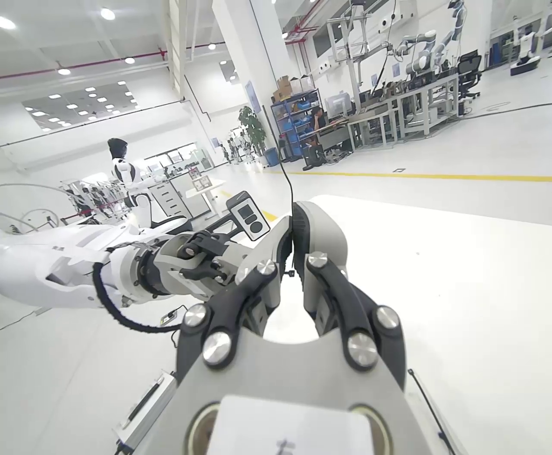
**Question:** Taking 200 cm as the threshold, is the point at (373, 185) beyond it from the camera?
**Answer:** yes

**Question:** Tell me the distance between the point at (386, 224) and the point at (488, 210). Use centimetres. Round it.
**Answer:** 148 cm

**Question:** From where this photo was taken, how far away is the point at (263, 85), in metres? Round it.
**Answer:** 4.61 m

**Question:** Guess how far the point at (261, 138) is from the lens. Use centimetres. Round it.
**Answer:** 525 cm

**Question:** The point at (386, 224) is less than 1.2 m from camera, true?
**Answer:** yes

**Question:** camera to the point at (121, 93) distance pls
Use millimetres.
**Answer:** 5754 mm

